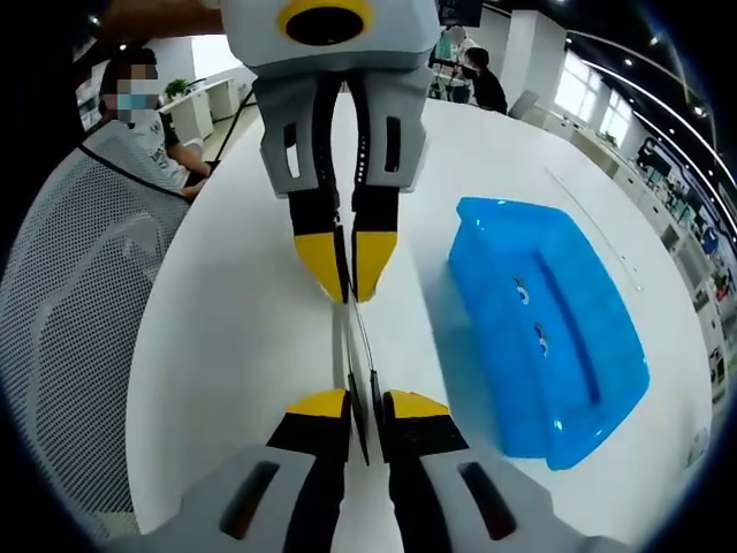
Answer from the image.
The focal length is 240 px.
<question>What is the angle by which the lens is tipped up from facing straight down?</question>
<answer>~37 deg</answer>
